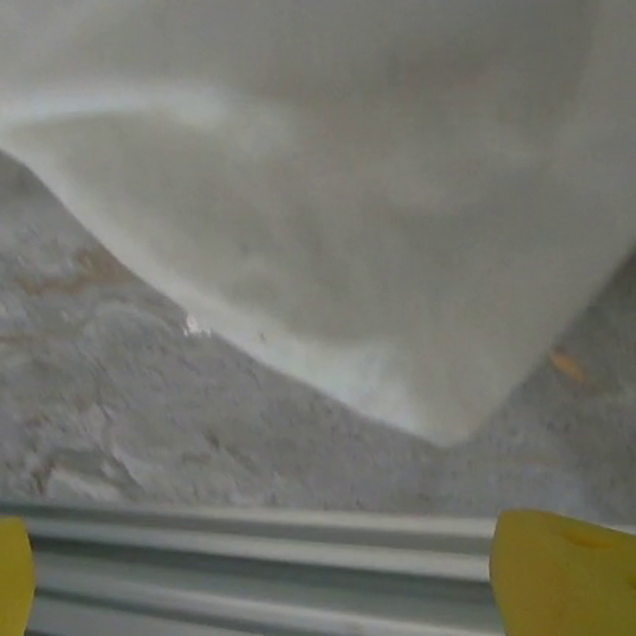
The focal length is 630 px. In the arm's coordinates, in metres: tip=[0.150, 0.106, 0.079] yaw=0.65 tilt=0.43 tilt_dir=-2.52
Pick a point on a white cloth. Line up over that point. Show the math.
White cloth: at (379, 144)
Where the gripper would land: (378, 342)
Offset right in the picture ~ -0.002 m
Offset up in the picture ~ 0.047 m
Picture right, in the arm's axes = (cos(yaw), sin(yaw)) = (cos(0.65), sin(0.65)) = (0.796, 0.605)
Picture up, in the arm's axes = (-sin(yaw), cos(yaw)) = (-0.605, 0.796)
Move = offset right * picture right + offset up * picture up = -0.002 * (0.796, 0.605) + 0.047 * (-0.605, 0.796) = (-0.030, 0.036) m
Goal = tip + move = (0.150, 0.106) + (-0.030, 0.036) = (0.120, 0.142) m
Distance to move = sqrt((-0.030)**2 + 0.036**2) = 0.047 m
Lined up before moving (within 0.02 m)? 0.047 >= 0.02, so no
